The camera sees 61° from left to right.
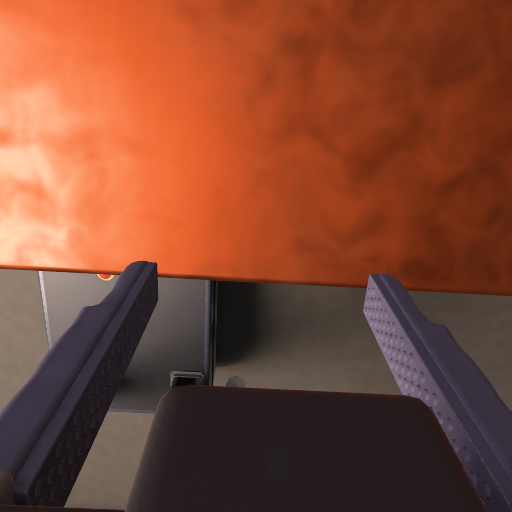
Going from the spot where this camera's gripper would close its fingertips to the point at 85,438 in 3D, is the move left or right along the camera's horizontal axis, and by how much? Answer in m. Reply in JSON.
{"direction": "left", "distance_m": 0.041}

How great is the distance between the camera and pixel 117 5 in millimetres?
427

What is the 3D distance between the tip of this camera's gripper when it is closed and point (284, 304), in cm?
135.0

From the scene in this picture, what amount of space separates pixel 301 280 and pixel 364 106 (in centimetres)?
21.4

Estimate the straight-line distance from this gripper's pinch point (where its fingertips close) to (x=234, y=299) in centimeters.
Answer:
134.0

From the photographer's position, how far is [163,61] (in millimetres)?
446

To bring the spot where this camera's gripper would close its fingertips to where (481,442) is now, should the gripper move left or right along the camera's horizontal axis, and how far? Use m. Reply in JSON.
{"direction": "right", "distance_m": 0.043}

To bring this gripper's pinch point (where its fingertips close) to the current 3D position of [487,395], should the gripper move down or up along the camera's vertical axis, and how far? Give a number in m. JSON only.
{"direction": "down", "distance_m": 0.020}

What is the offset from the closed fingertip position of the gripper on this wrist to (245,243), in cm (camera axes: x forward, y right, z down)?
(35.1, -1.5, -2.7)

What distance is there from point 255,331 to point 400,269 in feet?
3.48

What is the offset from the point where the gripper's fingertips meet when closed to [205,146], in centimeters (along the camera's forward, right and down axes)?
(30.9, -5.9, -13.4)

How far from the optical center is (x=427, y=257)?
526 mm

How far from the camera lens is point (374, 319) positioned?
154 millimetres

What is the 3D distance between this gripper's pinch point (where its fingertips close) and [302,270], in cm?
36.8

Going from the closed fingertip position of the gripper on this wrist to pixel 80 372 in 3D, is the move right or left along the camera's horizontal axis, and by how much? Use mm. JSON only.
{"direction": "left", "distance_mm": 43}

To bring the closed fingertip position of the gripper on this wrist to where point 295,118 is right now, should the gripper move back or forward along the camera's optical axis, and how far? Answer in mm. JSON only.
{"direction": "forward", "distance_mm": 298}

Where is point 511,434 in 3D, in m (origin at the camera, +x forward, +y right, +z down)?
(0.089, 0.053, 0.037)

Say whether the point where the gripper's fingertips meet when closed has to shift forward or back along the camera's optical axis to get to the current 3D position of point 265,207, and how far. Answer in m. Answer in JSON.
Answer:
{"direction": "forward", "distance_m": 0.334}

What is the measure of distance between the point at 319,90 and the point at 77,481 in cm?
194.8

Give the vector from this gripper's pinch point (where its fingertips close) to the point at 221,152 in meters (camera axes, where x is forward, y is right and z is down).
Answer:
(0.311, -0.041, -0.128)
